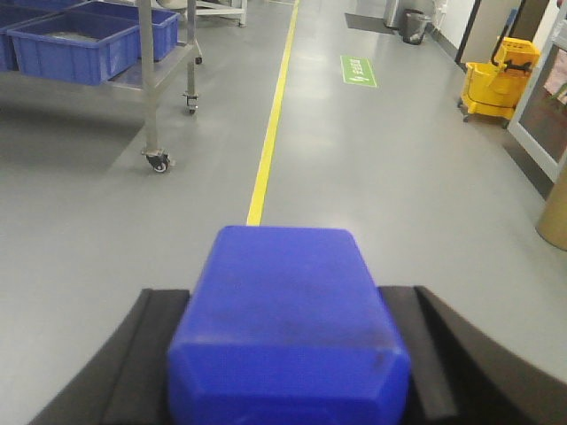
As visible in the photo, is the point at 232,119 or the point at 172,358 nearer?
the point at 172,358

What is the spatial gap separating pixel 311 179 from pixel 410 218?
20.67 inches

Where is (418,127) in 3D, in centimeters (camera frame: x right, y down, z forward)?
(87.7, -46.0, 286.1)

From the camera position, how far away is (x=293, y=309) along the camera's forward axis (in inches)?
3.45

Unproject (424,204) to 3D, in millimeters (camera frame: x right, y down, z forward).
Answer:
(664, 35, 2070)

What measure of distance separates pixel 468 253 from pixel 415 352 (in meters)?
1.88

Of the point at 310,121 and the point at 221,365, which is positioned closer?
the point at 221,365

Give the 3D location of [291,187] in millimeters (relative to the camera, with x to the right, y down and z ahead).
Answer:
(36, -50, 2135)

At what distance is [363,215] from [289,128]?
893 mm

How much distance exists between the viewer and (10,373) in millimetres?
1144

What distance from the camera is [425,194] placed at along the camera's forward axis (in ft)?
7.02

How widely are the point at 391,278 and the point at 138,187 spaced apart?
1.12 m

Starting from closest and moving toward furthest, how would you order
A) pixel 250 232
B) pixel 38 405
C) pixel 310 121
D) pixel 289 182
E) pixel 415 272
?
pixel 250 232 < pixel 38 405 < pixel 415 272 < pixel 289 182 < pixel 310 121

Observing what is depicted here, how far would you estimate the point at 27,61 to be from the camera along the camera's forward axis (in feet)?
5.71

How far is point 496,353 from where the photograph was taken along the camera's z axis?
0.10 meters

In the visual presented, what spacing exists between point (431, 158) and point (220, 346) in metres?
2.54

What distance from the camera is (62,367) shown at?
3.891ft

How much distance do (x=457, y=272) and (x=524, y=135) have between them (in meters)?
1.31

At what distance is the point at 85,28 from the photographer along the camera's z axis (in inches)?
82.19

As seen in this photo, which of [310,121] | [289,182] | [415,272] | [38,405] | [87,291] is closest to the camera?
[38,405]

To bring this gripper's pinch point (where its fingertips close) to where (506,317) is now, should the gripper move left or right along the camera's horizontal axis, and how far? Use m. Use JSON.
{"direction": "right", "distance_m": 0.790}

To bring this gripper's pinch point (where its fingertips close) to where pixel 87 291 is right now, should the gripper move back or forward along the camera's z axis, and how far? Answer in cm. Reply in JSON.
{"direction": "forward", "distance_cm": 128.7}

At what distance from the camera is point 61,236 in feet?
5.23

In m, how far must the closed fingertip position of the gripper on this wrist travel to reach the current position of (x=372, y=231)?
1.83

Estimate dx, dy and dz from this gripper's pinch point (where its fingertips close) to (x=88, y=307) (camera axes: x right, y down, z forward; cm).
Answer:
(-60.4, 31.1, 124.2)

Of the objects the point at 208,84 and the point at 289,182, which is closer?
the point at 289,182

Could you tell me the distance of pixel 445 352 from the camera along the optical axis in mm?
105
